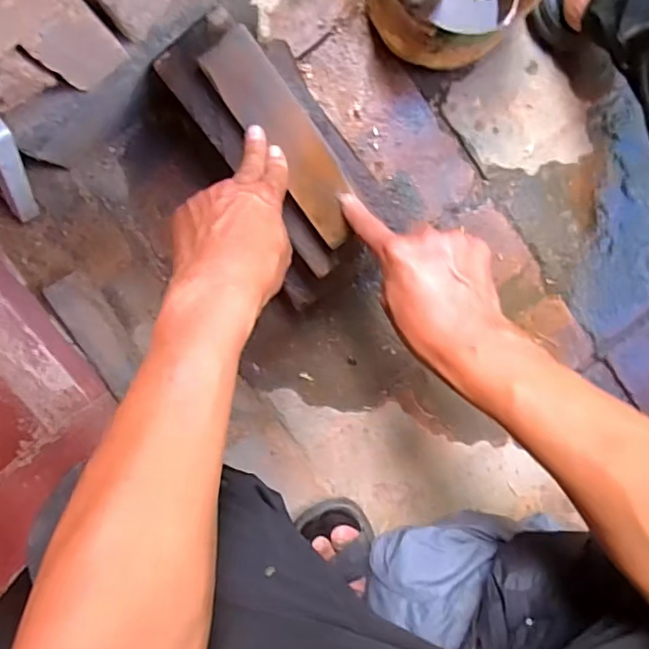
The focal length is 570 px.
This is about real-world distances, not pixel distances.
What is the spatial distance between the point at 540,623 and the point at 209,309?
369 mm

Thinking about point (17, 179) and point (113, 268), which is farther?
point (113, 268)

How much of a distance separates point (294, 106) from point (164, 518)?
357 mm

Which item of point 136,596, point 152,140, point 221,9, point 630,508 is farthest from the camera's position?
point 152,140

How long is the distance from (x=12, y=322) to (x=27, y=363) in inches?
1.72

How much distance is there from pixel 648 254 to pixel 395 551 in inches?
17.11

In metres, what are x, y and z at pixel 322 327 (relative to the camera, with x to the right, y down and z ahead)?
(-0.002, 0.003, 0.640)

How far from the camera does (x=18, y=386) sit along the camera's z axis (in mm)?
584

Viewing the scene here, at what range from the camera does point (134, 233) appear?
0.617 meters

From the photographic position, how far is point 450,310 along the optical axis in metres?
0.407

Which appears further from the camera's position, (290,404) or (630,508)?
(290,404)

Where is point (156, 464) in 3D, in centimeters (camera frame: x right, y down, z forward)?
(-8.4, 7.0, 28.6)

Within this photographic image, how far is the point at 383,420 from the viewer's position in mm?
671

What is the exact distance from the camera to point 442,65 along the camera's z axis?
1.909 feet

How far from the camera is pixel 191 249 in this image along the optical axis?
1.270 ft

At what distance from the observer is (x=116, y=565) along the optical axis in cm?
25.7

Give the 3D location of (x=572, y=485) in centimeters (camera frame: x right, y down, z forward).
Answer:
(14.7, 9.5, 34.0)

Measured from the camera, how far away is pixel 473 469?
27.07 inches

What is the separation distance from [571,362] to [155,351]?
509 millimetres

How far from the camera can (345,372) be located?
65.7 cm

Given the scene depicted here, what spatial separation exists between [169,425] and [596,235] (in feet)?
1.765

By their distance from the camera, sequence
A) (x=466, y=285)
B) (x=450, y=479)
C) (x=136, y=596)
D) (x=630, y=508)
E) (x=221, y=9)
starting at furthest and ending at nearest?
(x=450, y=479), (x=221, y=9), (x=466, y=285), (x=630, y=508), (x=136, y=596)

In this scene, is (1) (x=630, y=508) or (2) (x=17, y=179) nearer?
(1) (x=630, y=508)
